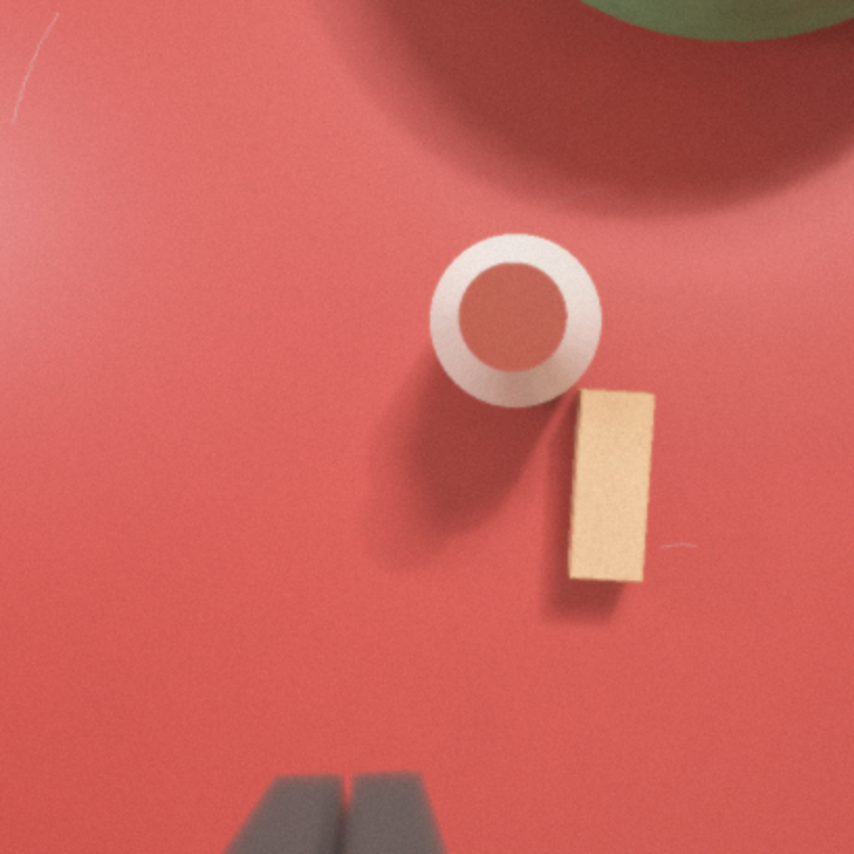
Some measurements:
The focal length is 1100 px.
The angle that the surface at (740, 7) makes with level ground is 89 degrees.
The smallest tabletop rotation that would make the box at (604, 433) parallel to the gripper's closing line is 86 degrees.
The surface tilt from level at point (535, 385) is 59 degrees.
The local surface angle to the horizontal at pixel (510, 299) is 0 degrees.
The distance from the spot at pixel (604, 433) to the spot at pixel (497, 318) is 4 inches.
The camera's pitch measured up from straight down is 7 degrees.
